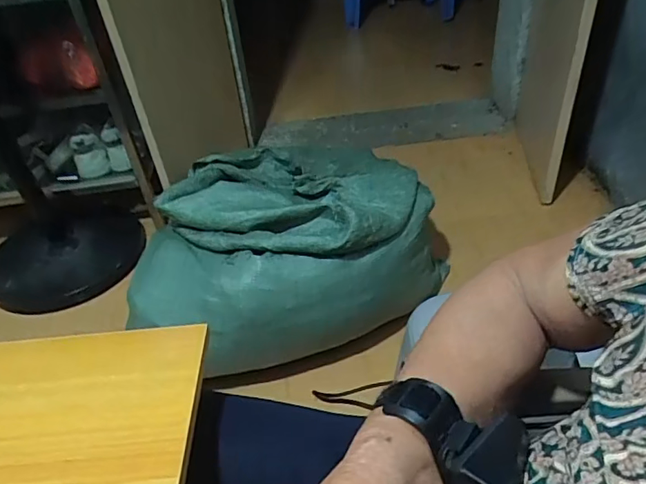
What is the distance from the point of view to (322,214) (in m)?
0.993

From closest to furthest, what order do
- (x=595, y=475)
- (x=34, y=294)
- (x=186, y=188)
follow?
(x=595, y=475) → (x=186, y=188) → (x=34, y=294)

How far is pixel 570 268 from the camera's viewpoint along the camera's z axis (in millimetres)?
333

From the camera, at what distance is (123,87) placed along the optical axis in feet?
3.642

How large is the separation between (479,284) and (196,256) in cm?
70.5

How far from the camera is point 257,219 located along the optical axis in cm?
96.7

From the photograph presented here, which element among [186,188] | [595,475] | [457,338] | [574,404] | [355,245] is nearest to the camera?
[595,475]

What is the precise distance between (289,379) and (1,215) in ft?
3.053

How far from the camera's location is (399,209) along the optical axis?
3.388ft

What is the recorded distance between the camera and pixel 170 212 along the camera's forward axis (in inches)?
39.06

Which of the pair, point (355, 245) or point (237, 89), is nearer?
point (355, 245)

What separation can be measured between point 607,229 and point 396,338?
0.846 metres

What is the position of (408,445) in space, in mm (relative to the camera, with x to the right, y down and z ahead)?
(48, 113, 282)

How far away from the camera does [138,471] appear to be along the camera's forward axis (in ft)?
1.296

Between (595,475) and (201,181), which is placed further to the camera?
(201,181)

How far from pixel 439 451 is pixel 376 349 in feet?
2.772

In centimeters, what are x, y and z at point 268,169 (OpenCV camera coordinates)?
(-14.0, -18.8, 130.8)

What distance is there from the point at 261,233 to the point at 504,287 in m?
0.635

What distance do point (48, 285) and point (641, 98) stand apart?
1.554m

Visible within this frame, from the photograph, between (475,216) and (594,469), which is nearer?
(594,469)

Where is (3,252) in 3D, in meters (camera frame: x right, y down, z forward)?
(-0.822, 0.028, 1.301)

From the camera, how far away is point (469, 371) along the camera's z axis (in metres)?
0.332

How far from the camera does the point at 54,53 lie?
3.806ft
